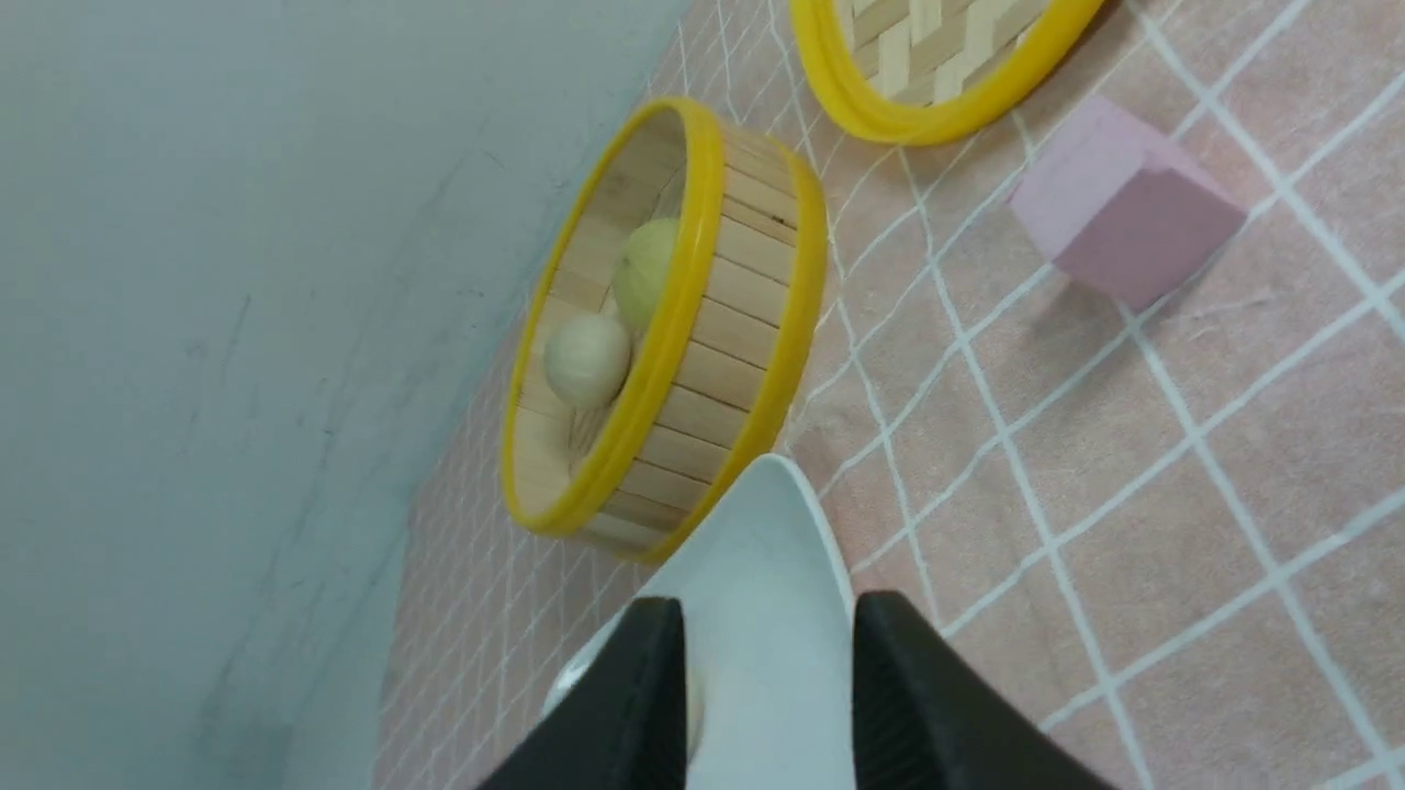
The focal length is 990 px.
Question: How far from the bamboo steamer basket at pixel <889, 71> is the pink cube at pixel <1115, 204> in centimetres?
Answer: 19.7

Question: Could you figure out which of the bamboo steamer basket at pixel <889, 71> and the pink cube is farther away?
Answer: bamboo steamer basket

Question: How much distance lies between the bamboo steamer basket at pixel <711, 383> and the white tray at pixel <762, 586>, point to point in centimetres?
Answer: 8.4

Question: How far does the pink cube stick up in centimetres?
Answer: 3.5

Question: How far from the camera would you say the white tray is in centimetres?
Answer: 37.8

